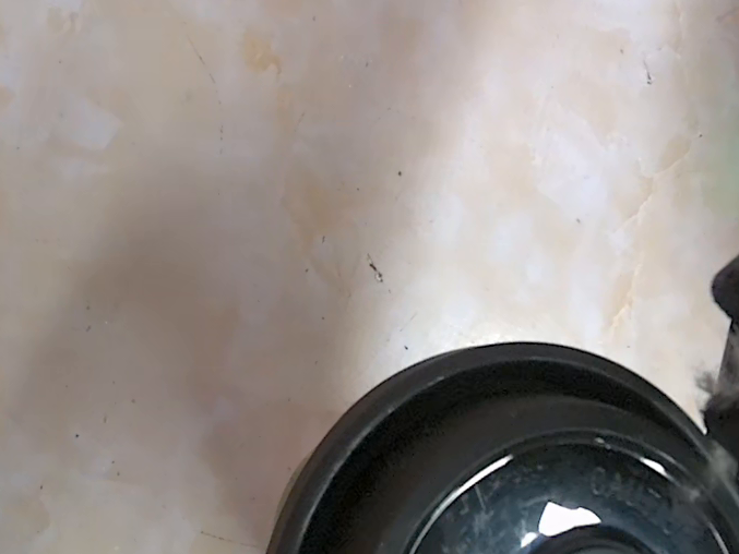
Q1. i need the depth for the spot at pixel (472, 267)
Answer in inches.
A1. Roughly 9.5 inches.

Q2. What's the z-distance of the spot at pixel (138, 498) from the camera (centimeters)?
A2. Roughly 20.5 centimeters.

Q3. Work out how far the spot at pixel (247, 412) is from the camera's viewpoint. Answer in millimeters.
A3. Roughly 216 millimeters.

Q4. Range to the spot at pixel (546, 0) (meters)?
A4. Roughly 0.265 meters.

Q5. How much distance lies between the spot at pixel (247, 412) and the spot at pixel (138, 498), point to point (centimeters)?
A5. Roughly 3.7 centimeters.

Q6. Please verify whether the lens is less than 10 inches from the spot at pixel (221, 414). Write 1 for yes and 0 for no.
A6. 1

